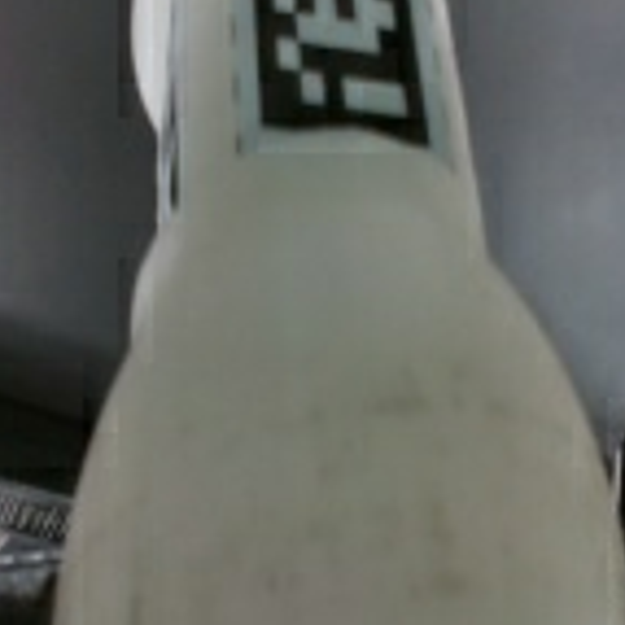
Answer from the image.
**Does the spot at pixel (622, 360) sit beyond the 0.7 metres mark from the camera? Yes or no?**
No.

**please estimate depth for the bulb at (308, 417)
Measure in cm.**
6.9 centimetres.

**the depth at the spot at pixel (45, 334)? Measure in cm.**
39.1 centimetres.

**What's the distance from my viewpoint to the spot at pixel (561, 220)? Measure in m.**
0.369 metres.

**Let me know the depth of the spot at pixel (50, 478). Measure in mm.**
426 millimetres.

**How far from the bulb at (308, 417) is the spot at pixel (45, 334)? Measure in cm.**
35.6 centimetres.

